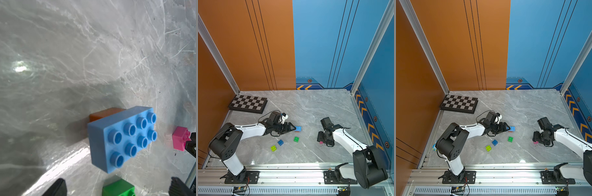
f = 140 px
Okay, the spot at pixel (193, 25) versus the spot at pixel (79, 20): which one's closer to the camera? The spot at pixel (79, 20)
Is the spot at pixel (22, 28) or is the spot at pixel (92, 175) the farther one from the camera? The spot at pixel (92, 175)
How much distance separates the camera from the spot at pixel (66, 115)? A rough figure will do. 12 centimetres
What distance is the spot at pixel (149, 45) from the camera at? A rough figure will do. 19 centimetres
The spot at pixel (164, 44) — depth? A rough figure will do. 22 centimetres
How far is the spot at pixel (79, 20) to the spot at pixel (66, 115)? A rough figure will do. 7 centimetres
